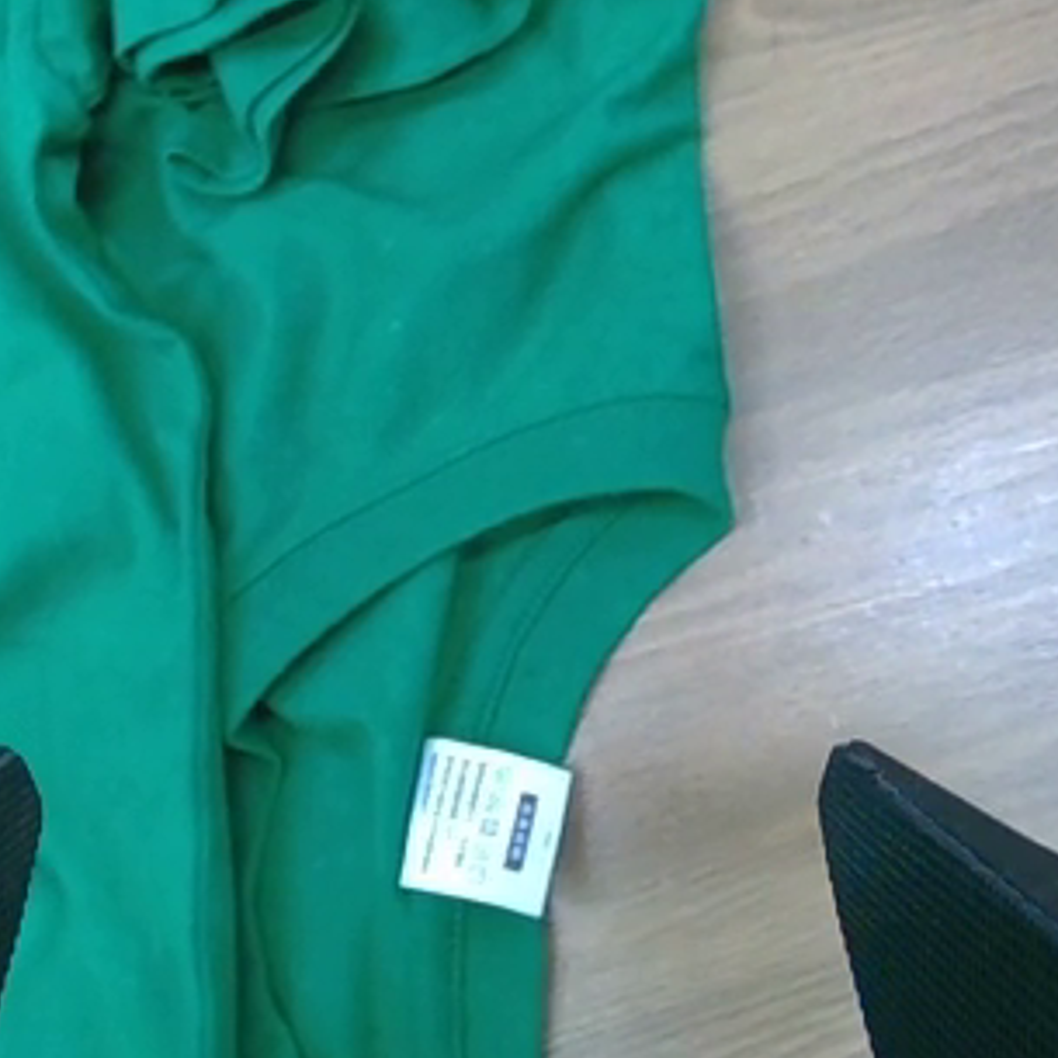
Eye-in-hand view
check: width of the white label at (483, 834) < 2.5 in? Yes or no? Yes.
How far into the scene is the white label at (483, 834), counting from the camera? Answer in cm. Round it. 27 cm.
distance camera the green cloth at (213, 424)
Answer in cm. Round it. 29 cm.
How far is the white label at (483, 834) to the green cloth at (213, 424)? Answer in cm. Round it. 10 cm.
